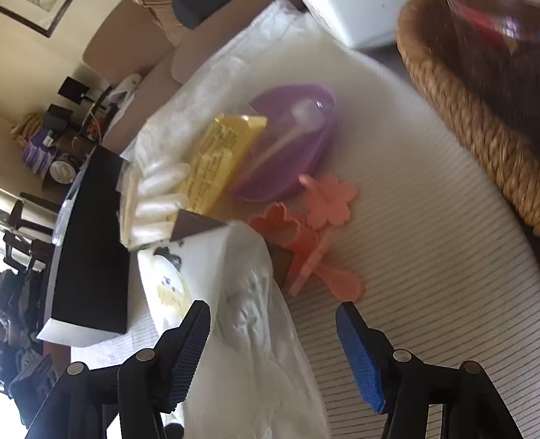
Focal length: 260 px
### What's the camera depth reading for the spot at (176, 77)? Roughly is fine.
90 cm

### i need the depth for the purple bowl @ (295, 142)
Roughly is fine.
22 cm

### am i right that the spot at (54, 206) is further from camera than the spot at (467, 308)
Write 1 for yes and 0 for no.
1

### If you stretched a string from the spot at (467, 308) straight to the purple bowl @ (295, 142), how long would it be? Roughly is fine.
19 cm

### Out of the spot at (241, 280) and the spot at (328, 299), which is closer in?
the spot at (241, 280)

### Is the spot at (389, 48) more than 10 cm from where the picture was taken? Write 1 for yes and 0 for no.
1

### What distance separates the spot at (328, 299) from the spot at (389, 48)? Roughly is fine.
26 cm

